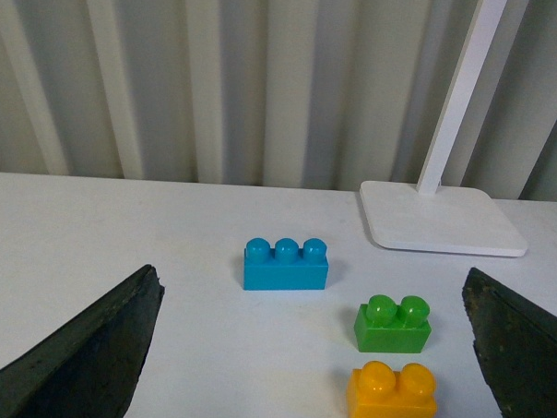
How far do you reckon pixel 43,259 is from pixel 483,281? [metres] About 0.513 m.
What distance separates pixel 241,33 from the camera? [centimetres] About 57.0 cm.
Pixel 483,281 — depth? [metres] About 0.092 m.
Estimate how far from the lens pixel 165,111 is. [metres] About 0.639 m.
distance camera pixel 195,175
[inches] About 28.1 in.
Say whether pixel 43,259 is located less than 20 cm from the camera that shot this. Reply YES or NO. NO.
